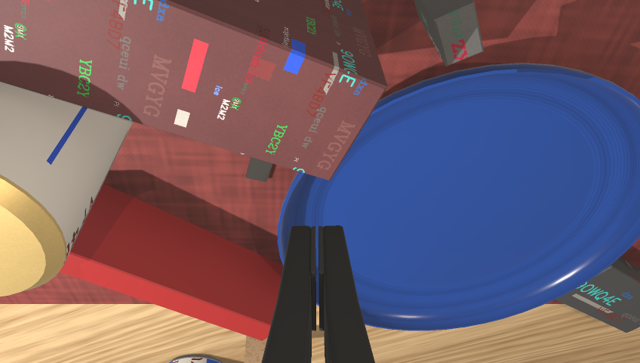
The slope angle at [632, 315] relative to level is 0°.
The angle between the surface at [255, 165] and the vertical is 90°.
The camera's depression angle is 47°.
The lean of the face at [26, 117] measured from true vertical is 0°.
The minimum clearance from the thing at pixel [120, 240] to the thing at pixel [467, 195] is 0.014 m.
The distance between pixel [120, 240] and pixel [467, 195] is 0.222 m.
